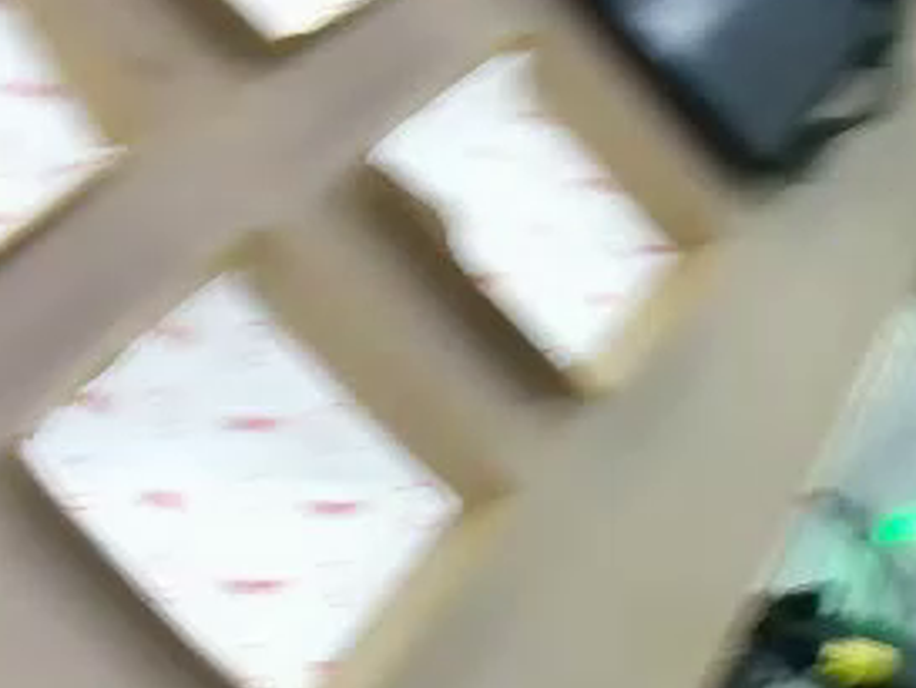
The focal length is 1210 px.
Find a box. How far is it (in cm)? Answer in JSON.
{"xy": [270, 484], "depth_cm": 43.4}
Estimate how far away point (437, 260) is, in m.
0.504
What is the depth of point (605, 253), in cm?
56.7
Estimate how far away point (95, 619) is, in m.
0.381
